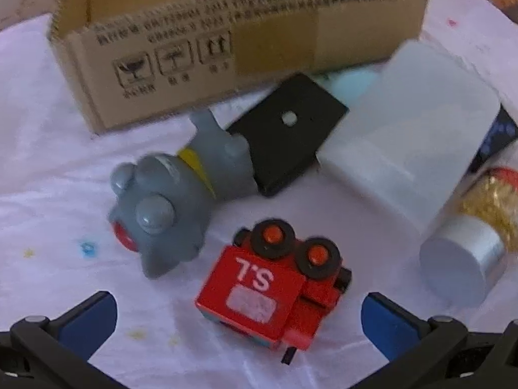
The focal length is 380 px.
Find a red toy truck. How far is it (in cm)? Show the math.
Position in the image: (273, 287)
Opposite edges: (223, 251), (327, 313)
Span in the image = sqrt((327 - 223)^2 + (313 - 251)^2) = 121 px
True span ≈ 4.9 cm
Distance = focal length * true span / span in the image = 380 * 4.9 / 121 = 15.4 cm
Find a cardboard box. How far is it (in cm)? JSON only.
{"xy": [172, 14], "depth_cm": 17.5}
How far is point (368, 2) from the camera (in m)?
0.205
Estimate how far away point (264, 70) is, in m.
0.229
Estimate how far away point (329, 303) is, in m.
0.142
